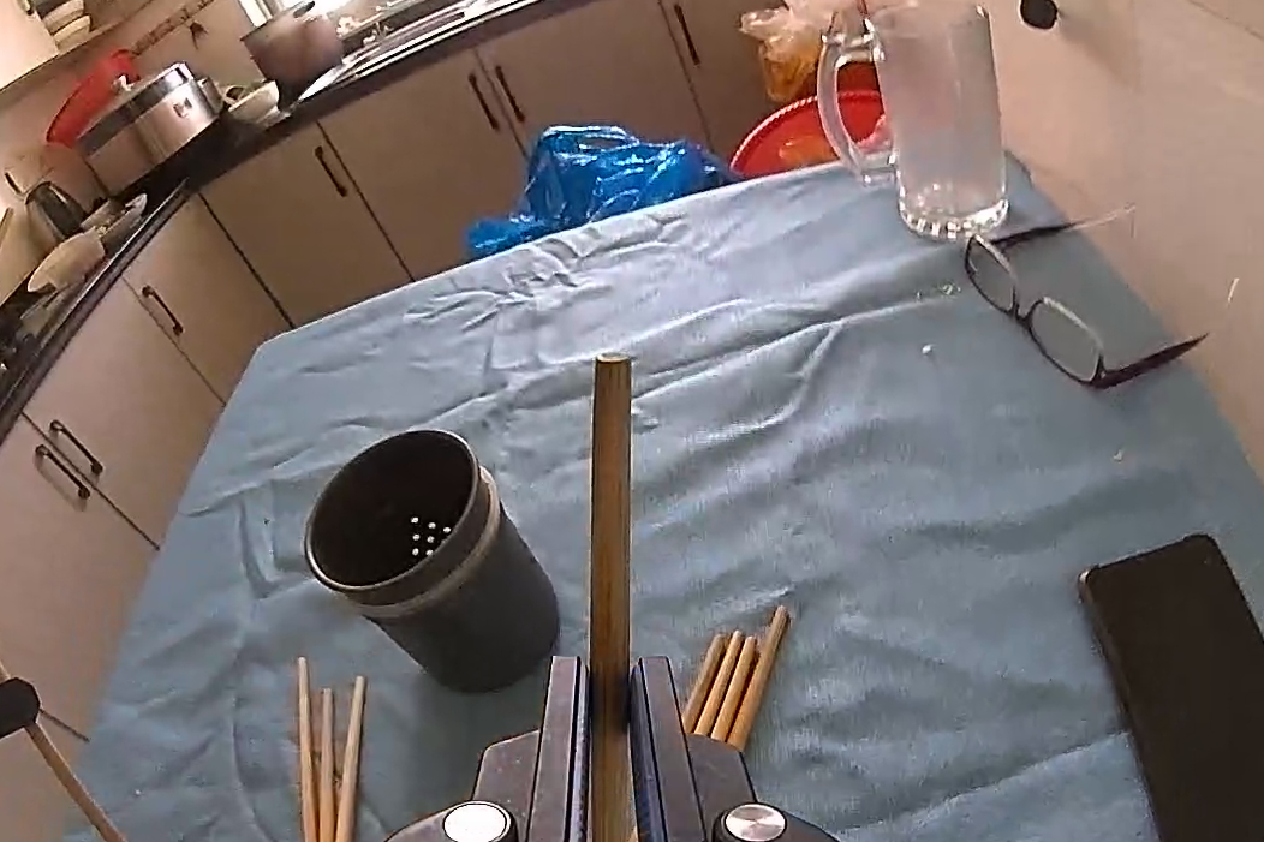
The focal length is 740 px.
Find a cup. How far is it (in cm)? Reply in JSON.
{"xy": [926, 49], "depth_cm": 34.7}
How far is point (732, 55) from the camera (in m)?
1.239
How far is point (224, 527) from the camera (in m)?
0.496
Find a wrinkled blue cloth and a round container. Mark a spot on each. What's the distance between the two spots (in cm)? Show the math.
Wrinkled blue cloth: pixel (853, 445), depth ~ 35.4 cm
Round container: pixel (460, 586), depth ~ 27.9 cm
Difference across the image ~ 19.0 cm
Depth difference = 35.4 - 27.9 = 7.5 cm
Straight-line distance = sqrt(difference across the image**2 + depth difference**2) = sqrt(19.0**2 + 7.5**2) = 20.4 cm
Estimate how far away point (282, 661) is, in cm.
39.0
